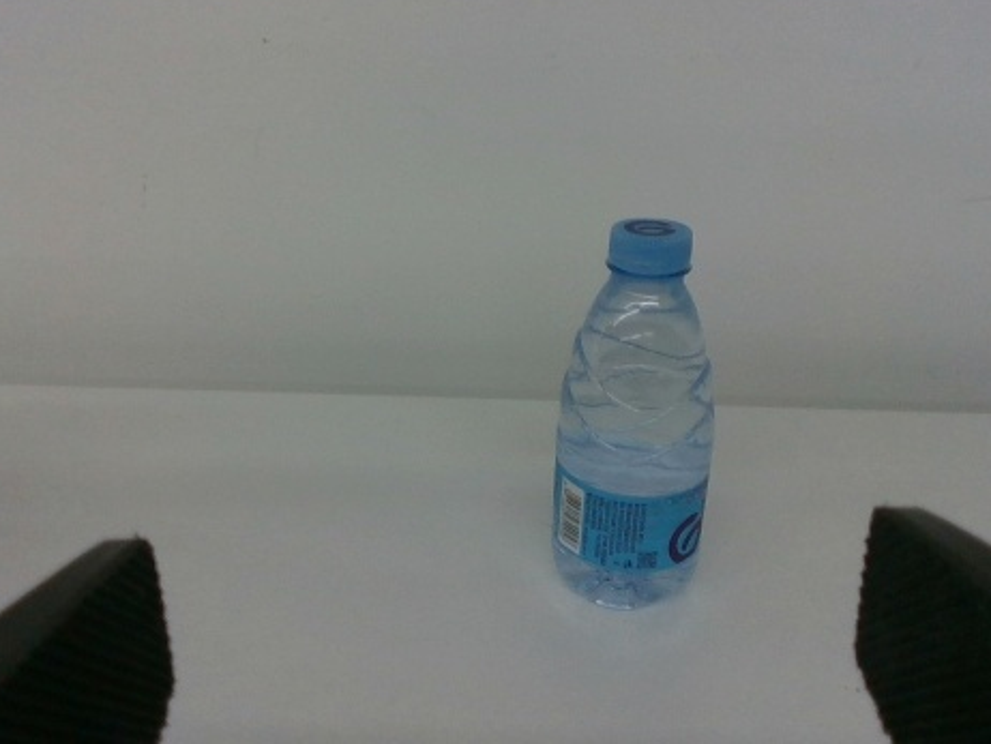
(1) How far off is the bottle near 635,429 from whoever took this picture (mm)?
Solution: Approx. 370 millimeters.
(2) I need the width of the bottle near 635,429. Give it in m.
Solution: Approx. 0.060 meters.
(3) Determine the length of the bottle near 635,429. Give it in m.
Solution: Approx. 0.161 meters.
